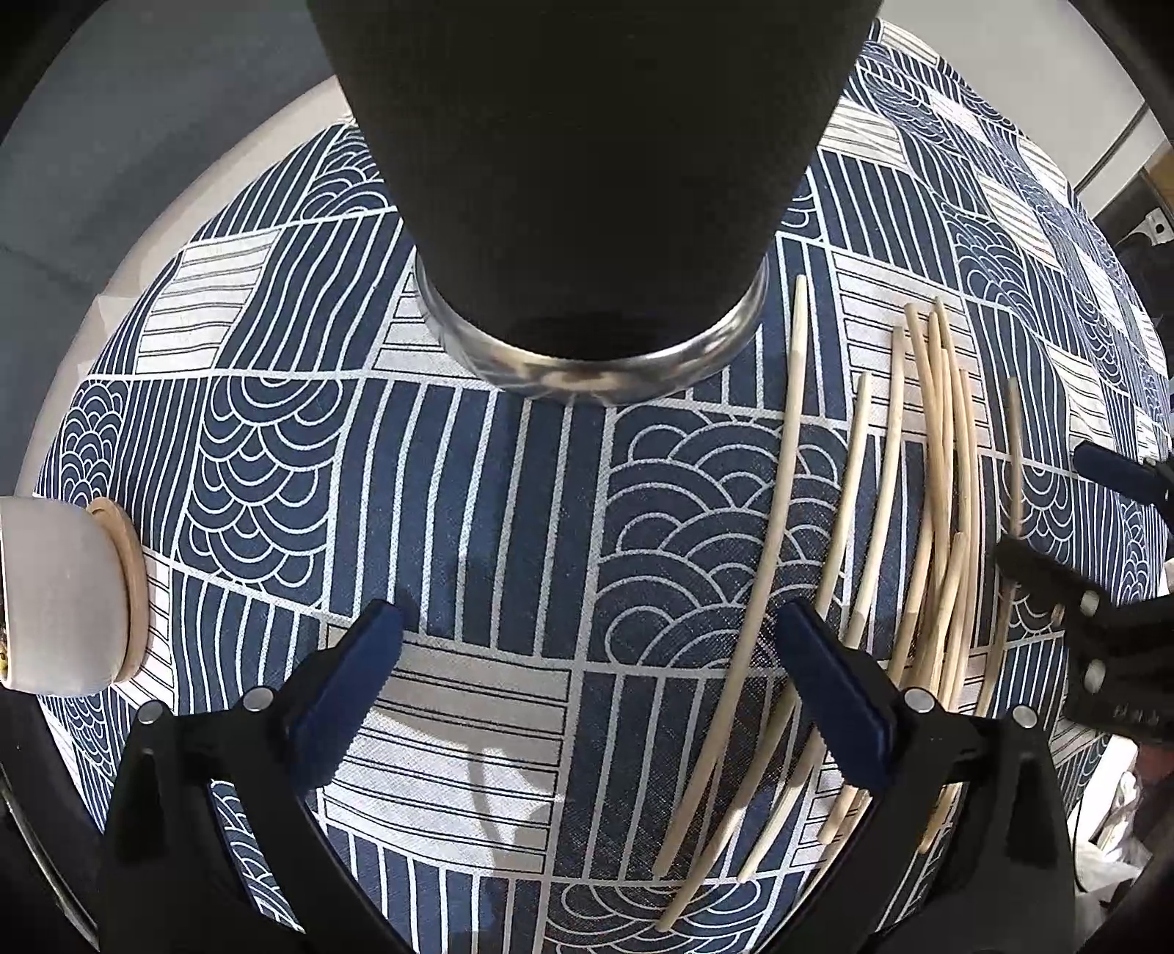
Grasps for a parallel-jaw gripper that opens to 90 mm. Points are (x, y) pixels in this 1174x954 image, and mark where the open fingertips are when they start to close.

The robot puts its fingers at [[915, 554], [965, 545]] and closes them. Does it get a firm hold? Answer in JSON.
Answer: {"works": true}

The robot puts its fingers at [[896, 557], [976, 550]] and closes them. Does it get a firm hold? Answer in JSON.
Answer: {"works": true}

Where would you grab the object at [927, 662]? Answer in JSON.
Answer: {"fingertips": [[903, 513], [970, 553]]}

